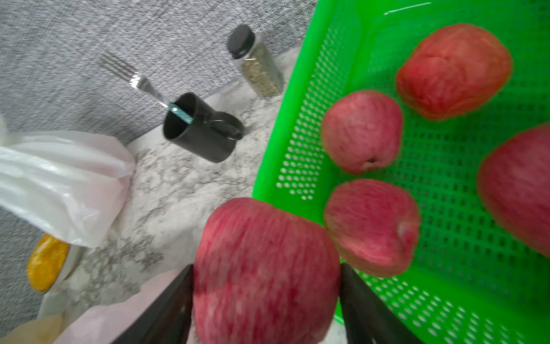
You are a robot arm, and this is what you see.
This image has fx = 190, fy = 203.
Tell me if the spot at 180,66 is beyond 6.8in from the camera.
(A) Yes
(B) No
A
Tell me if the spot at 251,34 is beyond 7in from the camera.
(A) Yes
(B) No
A
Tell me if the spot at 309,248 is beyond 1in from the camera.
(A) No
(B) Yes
B
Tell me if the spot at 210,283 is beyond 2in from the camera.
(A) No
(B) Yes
B
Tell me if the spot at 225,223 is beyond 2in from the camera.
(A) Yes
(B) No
A
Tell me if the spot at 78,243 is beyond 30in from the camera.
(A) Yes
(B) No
B
